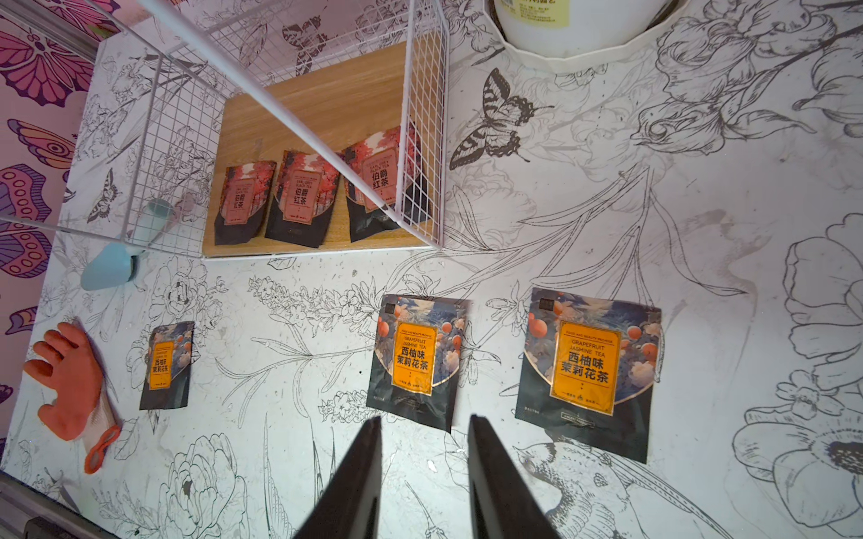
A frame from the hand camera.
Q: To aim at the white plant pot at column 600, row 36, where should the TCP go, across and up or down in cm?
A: 12.3 cm right and 12.6 cm up, then it's aligned.
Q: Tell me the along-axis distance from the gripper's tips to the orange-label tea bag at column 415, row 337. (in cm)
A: About 13.8 cm.
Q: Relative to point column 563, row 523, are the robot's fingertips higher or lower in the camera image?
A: In the camera image, the robot's fingertips appear higher than point column 563, row 523.
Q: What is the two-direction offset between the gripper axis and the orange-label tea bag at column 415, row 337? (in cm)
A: The in-plane displacement from the gripper axis to the orange-label tea bag at column 415, row 337 amounts to 0.9 cm left and 7.6 cm down.
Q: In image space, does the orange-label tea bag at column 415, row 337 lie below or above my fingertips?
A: The orange-label tea bag at column 415, row 337 appears above the fingertips in the picture.
